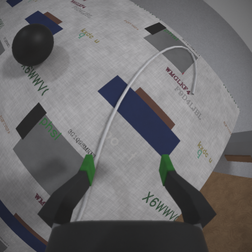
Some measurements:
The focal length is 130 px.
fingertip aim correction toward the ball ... left 11.7 centimetres / up 12.9 centimetres
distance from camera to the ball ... 10.9 centimetres
